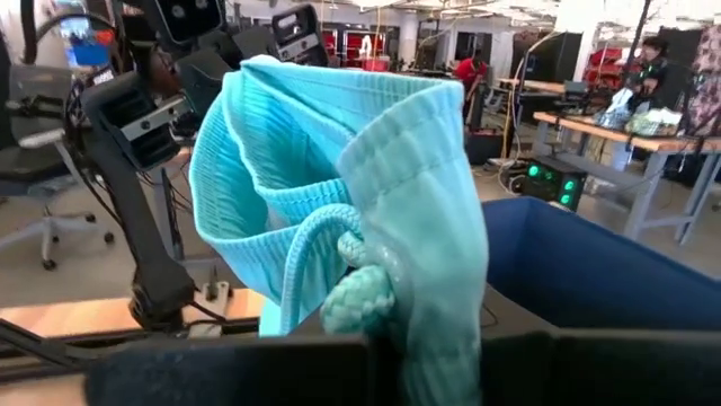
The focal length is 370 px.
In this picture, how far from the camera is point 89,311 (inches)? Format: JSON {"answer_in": 27.8}
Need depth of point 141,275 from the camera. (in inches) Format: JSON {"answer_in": 22.1}
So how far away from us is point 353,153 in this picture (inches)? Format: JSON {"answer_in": 2.8}
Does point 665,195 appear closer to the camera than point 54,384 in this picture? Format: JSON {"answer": false}
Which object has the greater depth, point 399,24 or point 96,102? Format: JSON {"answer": "point 399,24"}
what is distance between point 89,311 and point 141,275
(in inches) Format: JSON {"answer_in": 10.1}
